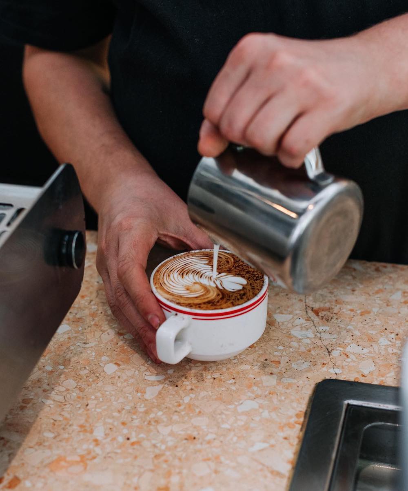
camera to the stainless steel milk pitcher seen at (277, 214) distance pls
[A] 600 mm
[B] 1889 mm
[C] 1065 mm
[A]
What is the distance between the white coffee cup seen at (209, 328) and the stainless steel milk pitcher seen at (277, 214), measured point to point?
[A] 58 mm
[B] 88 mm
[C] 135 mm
[C]
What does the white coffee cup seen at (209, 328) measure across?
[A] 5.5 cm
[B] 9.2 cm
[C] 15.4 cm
[B]
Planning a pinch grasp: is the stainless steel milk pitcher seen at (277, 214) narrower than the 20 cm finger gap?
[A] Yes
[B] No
[A]
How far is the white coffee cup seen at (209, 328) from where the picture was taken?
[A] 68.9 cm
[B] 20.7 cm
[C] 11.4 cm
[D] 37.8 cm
[A]
